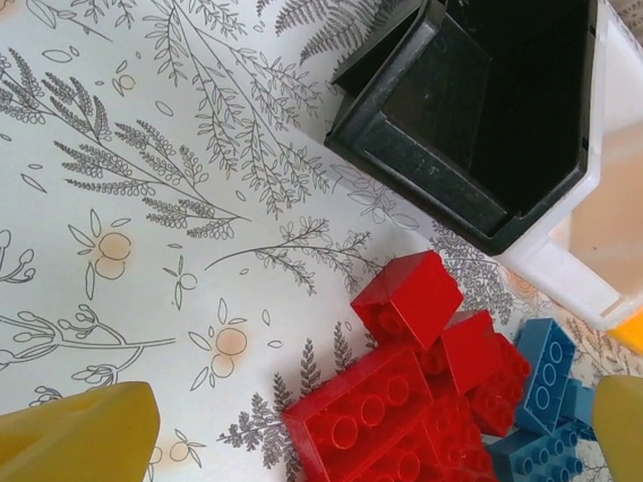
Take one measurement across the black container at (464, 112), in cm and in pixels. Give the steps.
Actual span ≈ 13.2 cm
Edge pixels: (346, 98), (588, 113)
Apparent span = √((588 - 346)² + (113 - 98)²) = 242 px
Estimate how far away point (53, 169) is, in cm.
15.6
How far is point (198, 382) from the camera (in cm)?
17.1
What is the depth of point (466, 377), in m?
0.214
